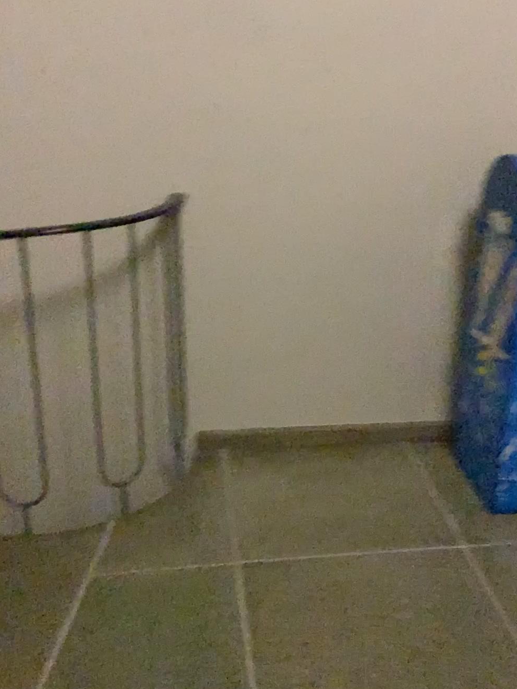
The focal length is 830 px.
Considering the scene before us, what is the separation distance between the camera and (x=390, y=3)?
2.56 meters

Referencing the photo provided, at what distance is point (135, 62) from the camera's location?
255 centimetres

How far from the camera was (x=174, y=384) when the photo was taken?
114 inches

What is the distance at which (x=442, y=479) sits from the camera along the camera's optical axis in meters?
2.82

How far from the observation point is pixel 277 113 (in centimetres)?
264

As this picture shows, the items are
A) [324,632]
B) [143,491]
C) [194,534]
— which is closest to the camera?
[324,632]

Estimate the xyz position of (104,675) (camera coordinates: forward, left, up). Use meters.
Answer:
(1.95, 0.36, -0.78)

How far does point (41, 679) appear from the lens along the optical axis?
193cm

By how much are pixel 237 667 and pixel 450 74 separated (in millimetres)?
1884

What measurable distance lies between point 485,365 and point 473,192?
2.17 ft

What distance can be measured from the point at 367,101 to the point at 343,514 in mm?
1308

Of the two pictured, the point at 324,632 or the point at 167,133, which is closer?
the point at 324,632

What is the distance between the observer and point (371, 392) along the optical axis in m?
2.98

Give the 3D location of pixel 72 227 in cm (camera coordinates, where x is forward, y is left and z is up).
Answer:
(235, 51, 32)

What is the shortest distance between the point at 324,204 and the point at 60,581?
56.1 inches

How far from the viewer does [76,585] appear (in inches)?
89.8

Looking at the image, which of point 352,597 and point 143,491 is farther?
point 143,491

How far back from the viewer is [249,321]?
287 centimetres

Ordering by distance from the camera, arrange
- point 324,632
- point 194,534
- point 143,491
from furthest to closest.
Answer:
1. point 143,491
2. point 194,534
3. point 324,632

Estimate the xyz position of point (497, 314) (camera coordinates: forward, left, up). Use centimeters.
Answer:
(242, -70, 9)

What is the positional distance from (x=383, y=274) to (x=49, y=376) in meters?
1.18

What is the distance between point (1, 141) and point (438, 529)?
1.79 metres
